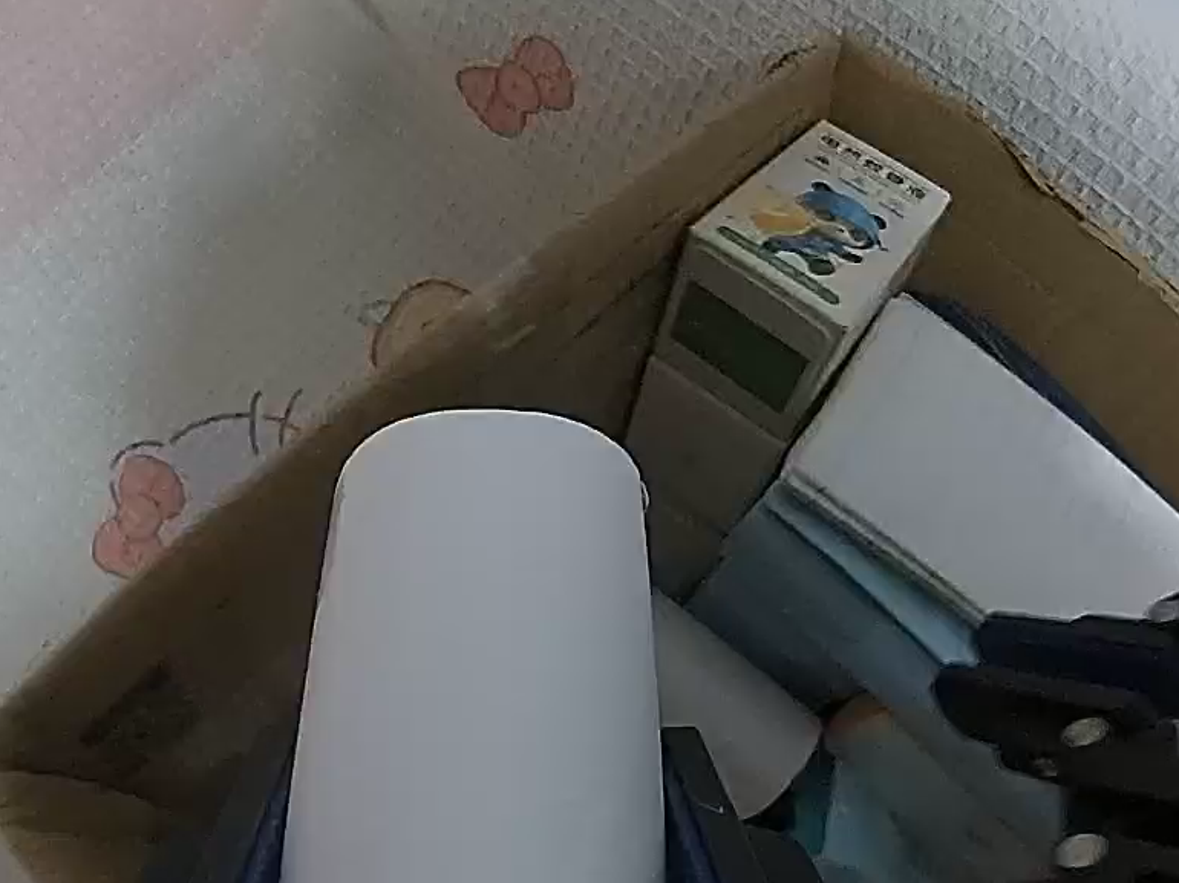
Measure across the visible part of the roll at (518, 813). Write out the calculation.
Actual span ≈ 4.1 cm
Endpoints: (288, 813), (660, 813)
Span in the image = 660 - 288 = 372 px
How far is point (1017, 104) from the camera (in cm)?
22.8
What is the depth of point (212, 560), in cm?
14.9
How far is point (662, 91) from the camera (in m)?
0.311
